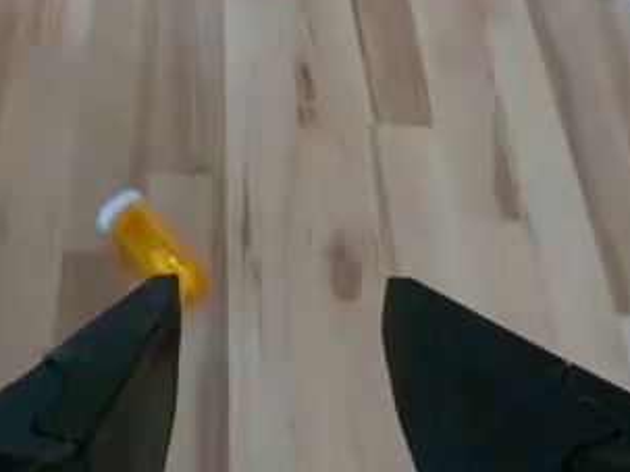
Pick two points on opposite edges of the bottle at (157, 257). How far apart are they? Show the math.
True size ≈ 6.8 cm
Opposite edges: (108, 200), (195, 301)
Apparent size = √((195 − 108)² + (301 − 200)²) = 133 px
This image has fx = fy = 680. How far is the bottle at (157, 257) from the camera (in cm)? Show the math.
Distance from the camera = focal length × true size / apparent size = 680 × 6.8 / 133 = 34.8 cm
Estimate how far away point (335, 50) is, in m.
0.438
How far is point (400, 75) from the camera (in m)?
0.434
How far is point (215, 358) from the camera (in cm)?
33.4
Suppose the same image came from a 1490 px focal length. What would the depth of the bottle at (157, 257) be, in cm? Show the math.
Distance from the camera = focal length × true size / apparent size = 1490 × 6.8 / 133 = 76.2 cm
